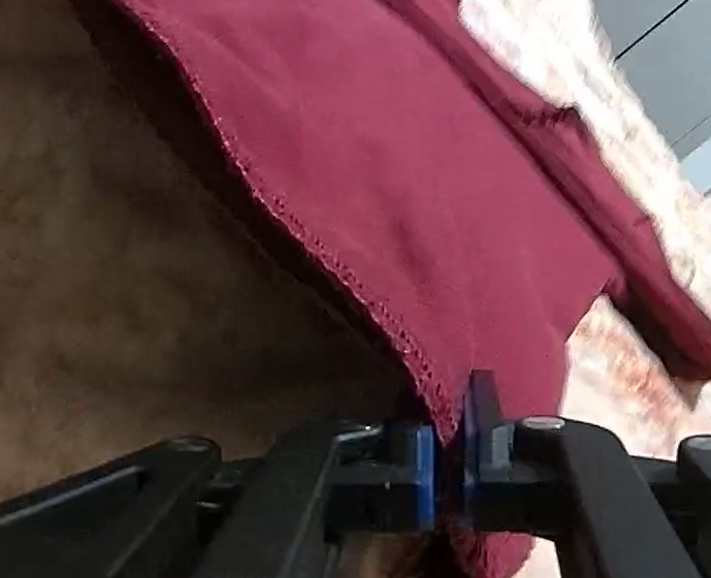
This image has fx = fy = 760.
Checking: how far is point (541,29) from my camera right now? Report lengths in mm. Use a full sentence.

The photo places point (541,29) at a depth of 1189 millimeters.

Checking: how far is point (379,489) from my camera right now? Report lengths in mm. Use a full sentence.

The photo places point (379,489) at a depth of 95 millimeters.

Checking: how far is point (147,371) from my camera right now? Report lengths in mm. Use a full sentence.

The photo places point (147,371) at a depth of 167 millimeters.

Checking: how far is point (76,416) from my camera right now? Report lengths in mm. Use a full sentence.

The photo places point (76,416) at a depth of 157 millimeters.

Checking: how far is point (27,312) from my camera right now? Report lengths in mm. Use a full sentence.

The photo places point (27,312) at a depth of 163 millimeters.

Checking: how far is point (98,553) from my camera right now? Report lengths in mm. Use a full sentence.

The photo places point (98,553) at a depth of 70 millimeters.

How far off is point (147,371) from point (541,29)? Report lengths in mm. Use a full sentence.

In the real scene, point (541,29) and point (147,371) are separated by 1168 millimeters, point to point.

